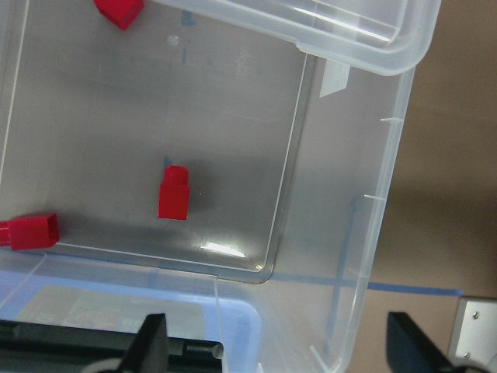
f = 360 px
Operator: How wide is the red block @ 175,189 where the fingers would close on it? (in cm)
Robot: About 3.1 centimeters.
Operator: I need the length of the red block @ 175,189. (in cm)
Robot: About 5.8 centimeters.
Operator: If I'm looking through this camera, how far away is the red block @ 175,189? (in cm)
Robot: About 38.2 centimeters.
